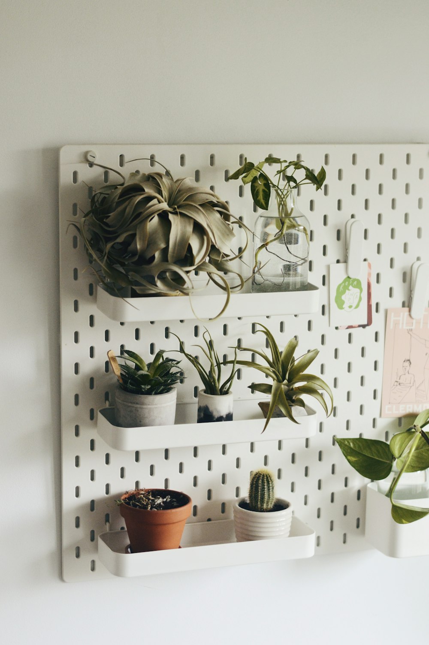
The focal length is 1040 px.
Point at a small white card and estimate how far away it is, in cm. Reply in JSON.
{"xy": [348, 296], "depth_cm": 144.5}
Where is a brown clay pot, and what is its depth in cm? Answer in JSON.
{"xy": [155, 524], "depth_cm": 129.2}
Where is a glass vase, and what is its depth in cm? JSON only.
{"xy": [281, 245], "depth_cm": 134.5}
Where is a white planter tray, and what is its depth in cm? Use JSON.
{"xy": [207, 304], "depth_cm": 126.6}
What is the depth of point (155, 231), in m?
1.203
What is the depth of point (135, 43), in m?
1.333
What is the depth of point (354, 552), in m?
1.518
